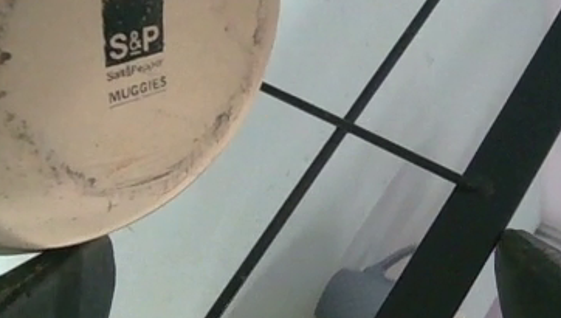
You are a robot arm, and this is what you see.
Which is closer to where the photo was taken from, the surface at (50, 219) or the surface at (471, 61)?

the surface at (50, 219)

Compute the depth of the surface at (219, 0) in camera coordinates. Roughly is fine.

roughly 113mm

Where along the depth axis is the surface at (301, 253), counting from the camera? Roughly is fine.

roughly 418mm

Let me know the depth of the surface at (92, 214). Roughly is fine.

roughly 114mm

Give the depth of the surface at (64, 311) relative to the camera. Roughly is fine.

roughly 123mm

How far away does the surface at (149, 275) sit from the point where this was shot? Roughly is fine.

roughly 309mm

